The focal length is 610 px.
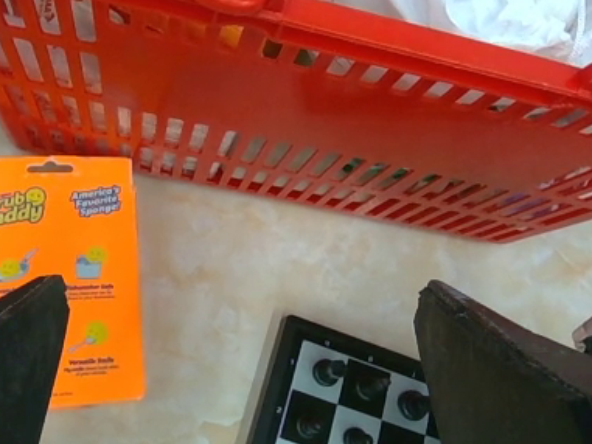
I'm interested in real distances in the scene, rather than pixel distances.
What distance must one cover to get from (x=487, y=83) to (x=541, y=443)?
18.3 centimetres

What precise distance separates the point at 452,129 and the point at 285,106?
0.276 ft

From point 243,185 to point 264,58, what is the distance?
16.7 centimetres

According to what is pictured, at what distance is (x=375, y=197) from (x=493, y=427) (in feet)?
1.031

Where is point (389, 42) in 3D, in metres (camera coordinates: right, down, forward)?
(0.034, -0.066, 0.226)

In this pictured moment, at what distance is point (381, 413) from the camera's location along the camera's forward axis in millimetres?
404

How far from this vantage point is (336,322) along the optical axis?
1.425 feet

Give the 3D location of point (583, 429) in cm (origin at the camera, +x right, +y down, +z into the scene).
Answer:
(3.5, 2.5, 7.7)

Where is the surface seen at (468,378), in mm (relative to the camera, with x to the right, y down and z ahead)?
(32, 29, 116)

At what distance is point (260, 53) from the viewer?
0.843 feet

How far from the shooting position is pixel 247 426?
15.35 inches

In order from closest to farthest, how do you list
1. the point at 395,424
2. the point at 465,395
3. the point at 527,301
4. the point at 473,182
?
the point at 465,395 → the point at 473,182 → the point at 395,424 → the point at 527,301

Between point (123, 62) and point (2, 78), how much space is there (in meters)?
0.075

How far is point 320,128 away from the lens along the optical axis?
12.65 inches

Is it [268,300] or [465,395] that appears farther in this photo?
[268,300]

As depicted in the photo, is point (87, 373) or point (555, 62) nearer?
point (555, 62)

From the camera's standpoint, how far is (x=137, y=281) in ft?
1.170

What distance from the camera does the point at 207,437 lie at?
380 mm

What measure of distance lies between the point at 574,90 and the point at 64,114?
10.09 inches

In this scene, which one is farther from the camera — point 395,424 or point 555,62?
point 395,424

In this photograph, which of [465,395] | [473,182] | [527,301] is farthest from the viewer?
[527,301]

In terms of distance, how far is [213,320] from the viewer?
40.7 cm

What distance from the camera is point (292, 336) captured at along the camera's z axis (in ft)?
1.335
